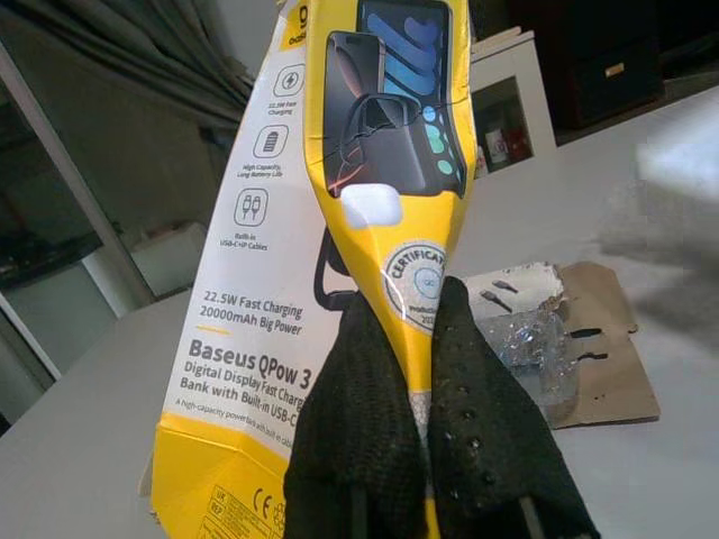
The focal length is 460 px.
- Between the spot at pixel (238,357) and the spot at pixel (108,72), which is at greater depth? Tell me briefly.
- The spot at pixel (108,72), I'd say.
- distance from camera to the spot at pixel (280,241)? Tell me briefly.
- The depth is 13.7 centimeters.
- How far away from the viewer does the spot at pixel (438,429) sit? Tell me briefly.
- 6.1 centimeters or so.
- depth from camera for the spot at pixel (275,190)
Tell me briefly.
- Around 14.1 centimeters.
- Tell me the distance from the viewpoint to the spot at pixel (75,45). Tell me briefly.
- The camera is 120.4 centimeters from the spot at pixel (75,45).
- what is distance of the spot at pixel (578,355) to the camera
Tell me briefly.
- 28.6 centimeters from the camera.
- How far are the spot at pixel (578,355) and the spot at pixel (75,45) from each other? Tell me briefly.
- About 144.2 centimeters.
